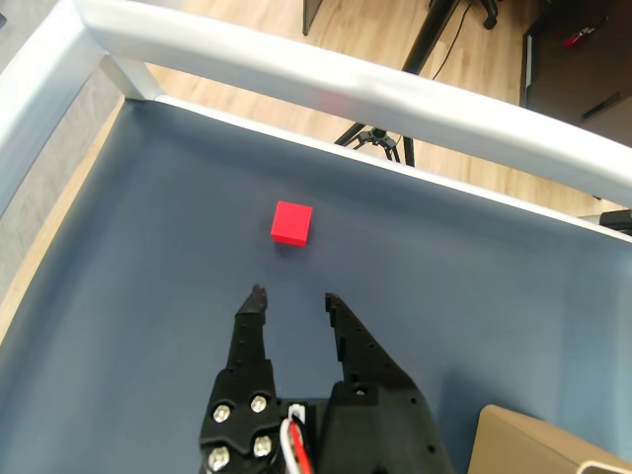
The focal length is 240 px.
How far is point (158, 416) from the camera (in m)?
0.200
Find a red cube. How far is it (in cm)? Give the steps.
Location: (292, 221)
Endpoints: (287, 244), (295, 203)
Apparent size = √((295 - 287)² + (244 - 203)²) = 42 px
Physical size ≈ 3.7 cm
Depth = focal length · physical size / apparent size = 240 · 3.7 / 42 = 21.1 cm
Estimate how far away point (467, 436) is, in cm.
20.1
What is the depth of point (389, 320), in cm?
21.2
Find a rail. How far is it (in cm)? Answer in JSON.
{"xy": [395, 93], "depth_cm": 16.0}
